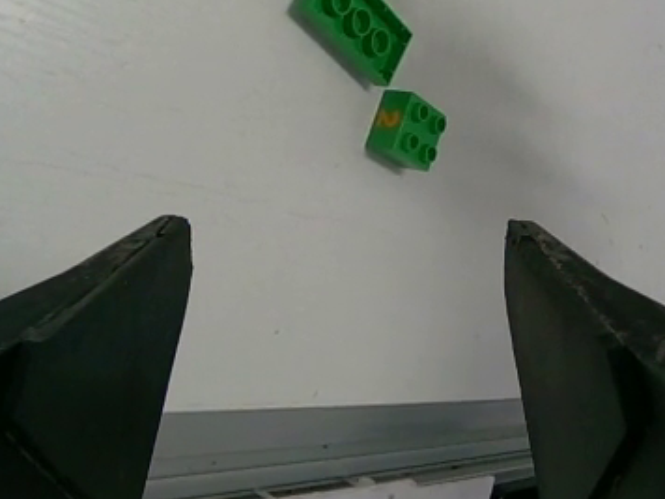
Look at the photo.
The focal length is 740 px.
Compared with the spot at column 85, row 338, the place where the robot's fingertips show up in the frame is higher.
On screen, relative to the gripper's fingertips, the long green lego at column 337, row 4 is higher.
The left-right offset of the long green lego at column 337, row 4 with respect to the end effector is 1.1 centimetres to the left.
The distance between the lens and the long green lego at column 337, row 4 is 33.8 centimetres.
